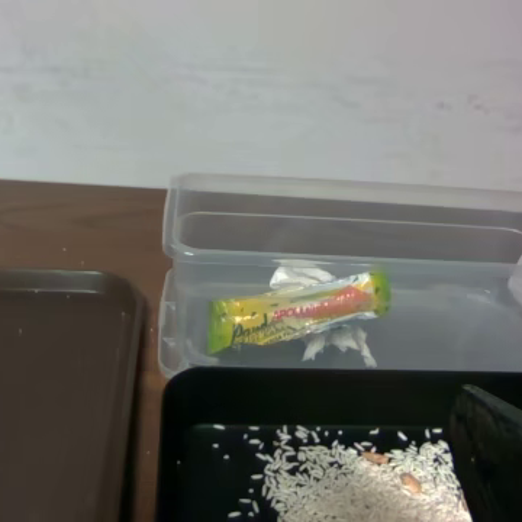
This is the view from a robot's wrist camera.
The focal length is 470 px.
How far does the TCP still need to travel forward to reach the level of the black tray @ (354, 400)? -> Approximately 159mm
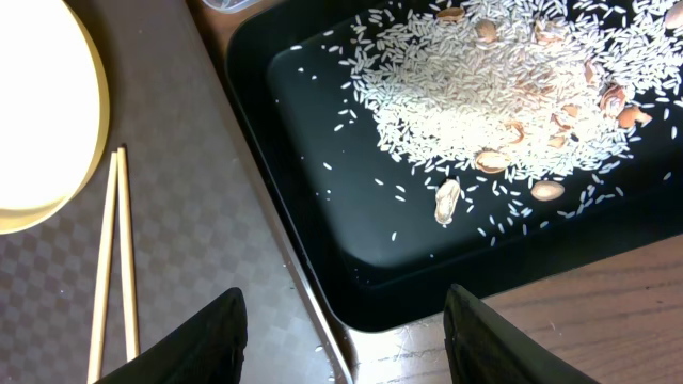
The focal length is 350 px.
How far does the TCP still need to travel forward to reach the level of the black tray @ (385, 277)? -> Approximately 115mm
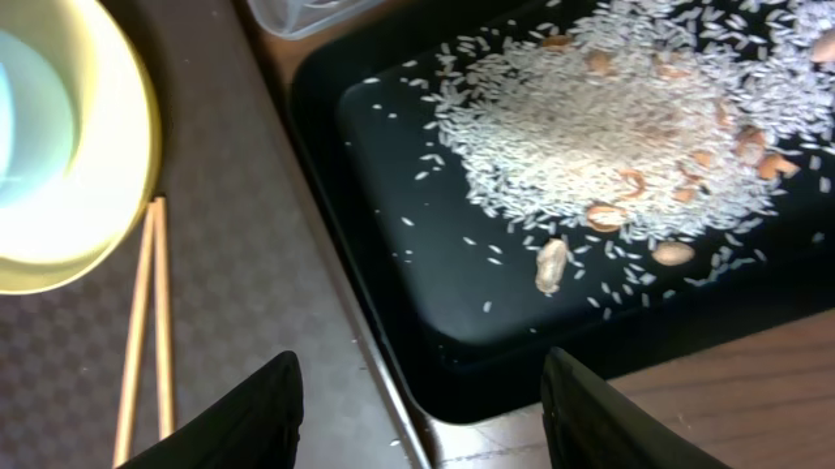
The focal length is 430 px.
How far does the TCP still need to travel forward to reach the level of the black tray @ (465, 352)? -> Approximately 114mm
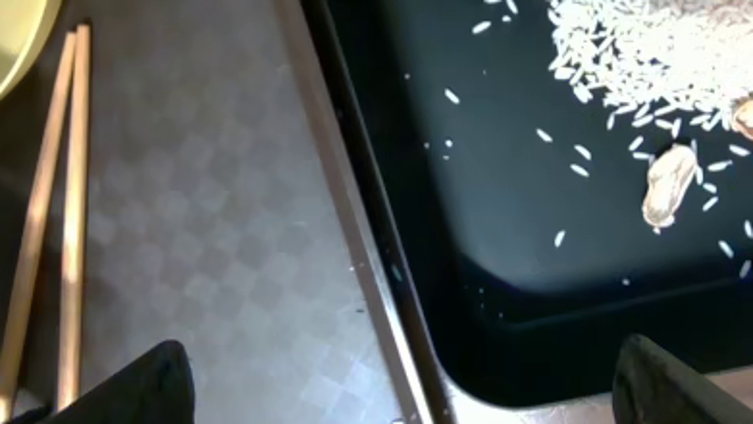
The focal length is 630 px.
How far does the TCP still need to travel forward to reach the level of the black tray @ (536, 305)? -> Approximately 114mm
